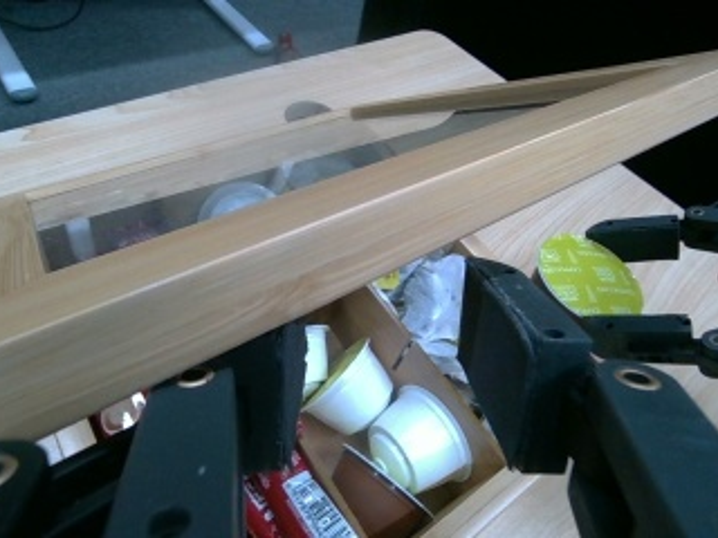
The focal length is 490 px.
I'd like the distance from the camera to the raised lid at (310, 238).
Answer:
0.074 metres
Camera-to-pixel (326, 39) range?
Answer:
1.877 metres
Pixel (256, 420) — depth?
Answer:
0.075 metres
Kindly provide the distance between the raised lid at (310, 238) and pixel (256, 420).
Answer:
0.029 metres
Let me know the depth of pixel (656, 476).
Answer:
0.052 metres
Quick one: how much further out is pixel (514, 196) than pixel (526, 427)?
Answer:
0.021 metres
